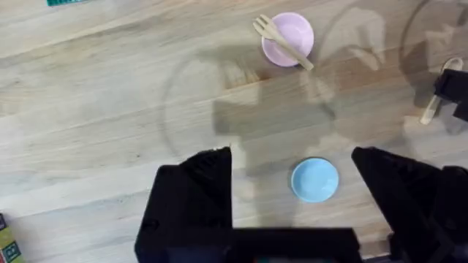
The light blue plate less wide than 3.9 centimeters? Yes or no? no
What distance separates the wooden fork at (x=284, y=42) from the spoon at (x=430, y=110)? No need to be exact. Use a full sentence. The distance from the wooden fork to the spoon is 26 centimeters.
